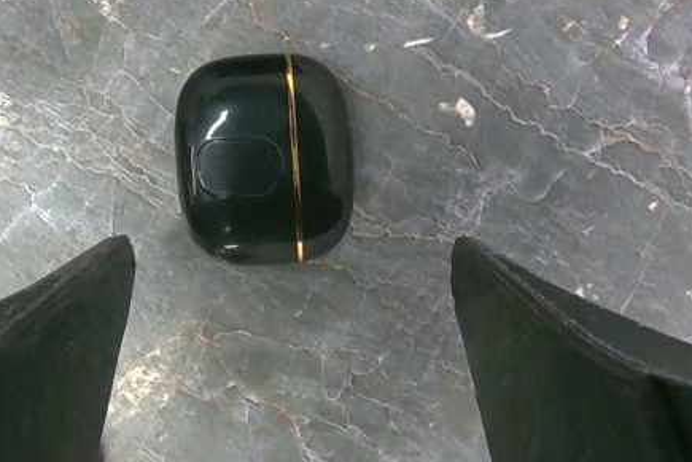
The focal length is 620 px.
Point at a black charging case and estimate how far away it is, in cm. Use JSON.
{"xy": [261, 120], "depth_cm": 14.8}
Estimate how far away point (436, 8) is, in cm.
17.0
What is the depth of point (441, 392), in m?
0.182
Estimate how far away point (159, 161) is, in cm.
17.0
